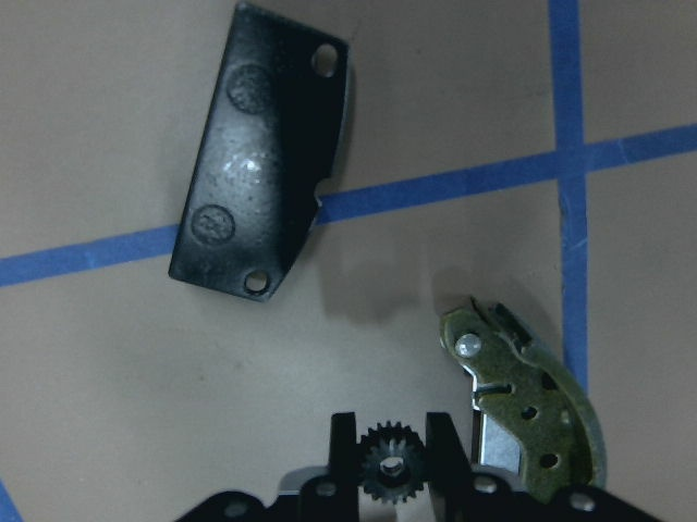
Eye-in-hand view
- Could you tell me the side and height adjustment to line the gripper up with the gear near (403, 479)? Answer in a sentence.
- Move 3 mm to the right and 4 mm down.
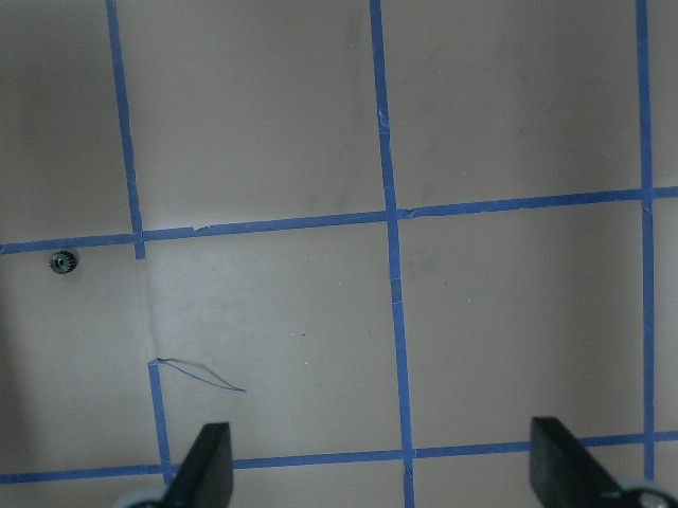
- Could you tell me the side and height adjustment to line the gripper up with the gear near (61, 261)? Answer in a sentence.
- Move 284 mm to the left and 15 mm up.
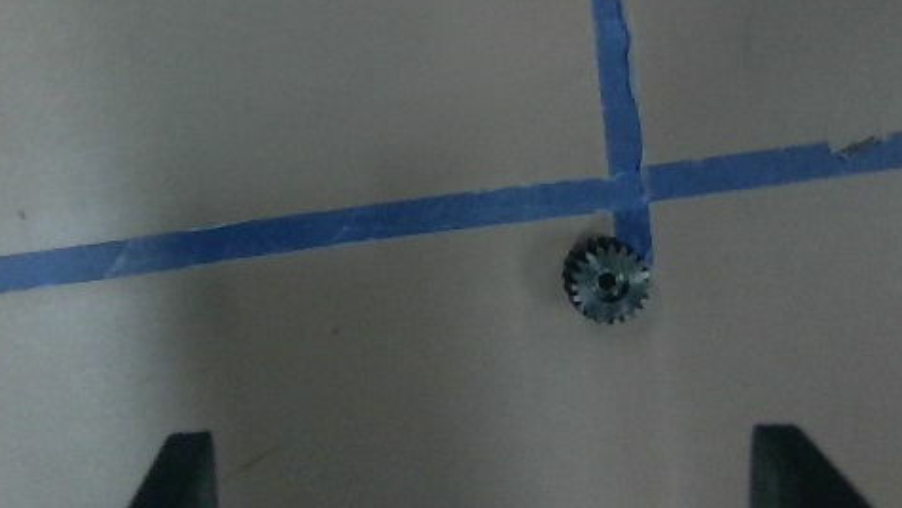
- Could you tell me the side and height adjustment to line the gripper up with the gear near (603, 270)? Answer in a sentence.
- Move 38 mm to the right and 13 mm up.
